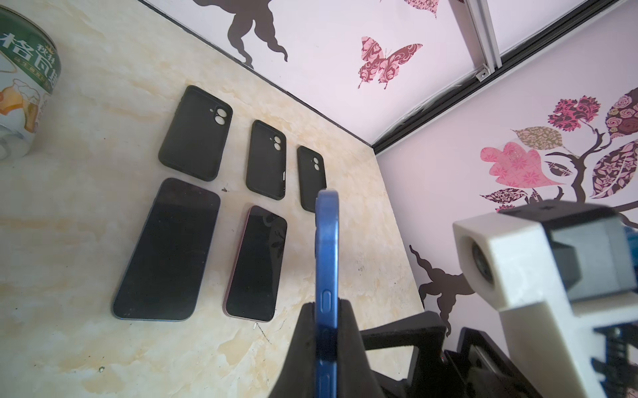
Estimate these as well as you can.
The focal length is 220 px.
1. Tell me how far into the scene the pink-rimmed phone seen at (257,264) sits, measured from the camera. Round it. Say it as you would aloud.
thirty-two centimetres
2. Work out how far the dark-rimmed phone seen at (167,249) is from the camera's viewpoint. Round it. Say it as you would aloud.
twenty-five centimetres
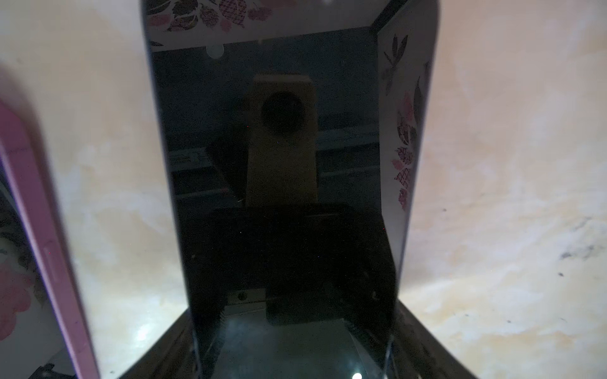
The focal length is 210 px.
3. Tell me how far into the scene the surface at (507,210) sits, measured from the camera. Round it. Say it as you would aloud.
eight centimetres
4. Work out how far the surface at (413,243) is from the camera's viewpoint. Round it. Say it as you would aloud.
nine centimetres
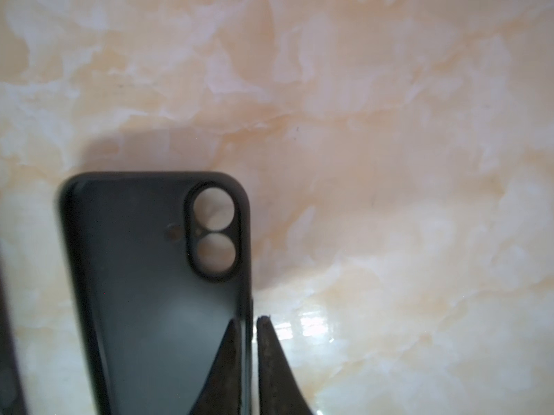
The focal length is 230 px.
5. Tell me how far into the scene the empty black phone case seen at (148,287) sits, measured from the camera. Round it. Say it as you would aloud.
ten centimetres
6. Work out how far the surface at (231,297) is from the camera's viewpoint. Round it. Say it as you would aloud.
eleven centimetres
